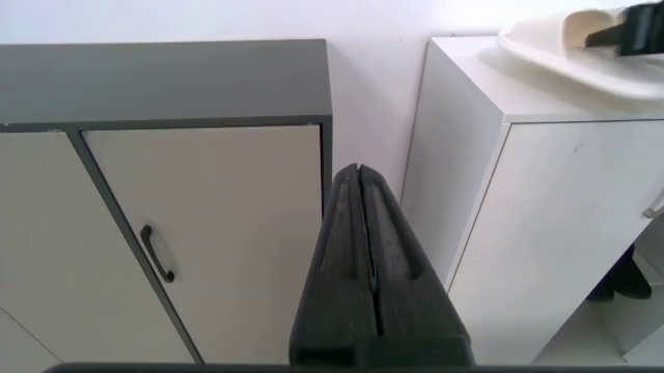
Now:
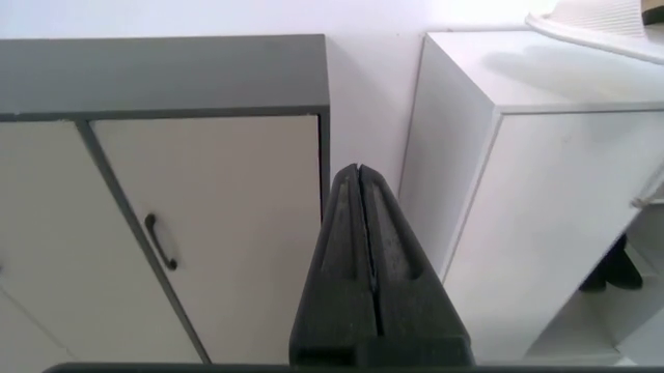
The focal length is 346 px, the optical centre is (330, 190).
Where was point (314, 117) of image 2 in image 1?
[316, 127]
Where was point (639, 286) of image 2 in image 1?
[648, 295]
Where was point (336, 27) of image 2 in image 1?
[337, 30]
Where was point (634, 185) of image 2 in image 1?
[644, 196]
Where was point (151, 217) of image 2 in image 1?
[148, 228]
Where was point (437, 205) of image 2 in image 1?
[441, 214]
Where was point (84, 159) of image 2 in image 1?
[77, 169]
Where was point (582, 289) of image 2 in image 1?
[590, 298]
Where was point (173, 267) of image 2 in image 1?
[170, 279]
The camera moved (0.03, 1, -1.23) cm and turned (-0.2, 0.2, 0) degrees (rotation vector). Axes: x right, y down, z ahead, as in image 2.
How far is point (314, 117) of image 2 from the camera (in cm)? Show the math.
Same point in image 1: (316, 127)
Lens distortion: small
With the camera's turn undone = (316, 127) rotated by (0.2, -0.2, 0) degrees = (315, 126)
Disparity in y = 126 - 117 = 9 px, too small to triangulate
Estimated depth ≈ 31.9 cm
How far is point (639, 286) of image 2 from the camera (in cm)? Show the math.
Same point in image 1: (648, 295)
Lens distortion: small
With the camera's turn undone = (648, 295) rotated by (0.2, -0.2, 0) degrees = (645, 293)
Disparity in y = 293 - 286 = 7 px, too small to triangulate
Estimated depth ≈ 62.4 cm
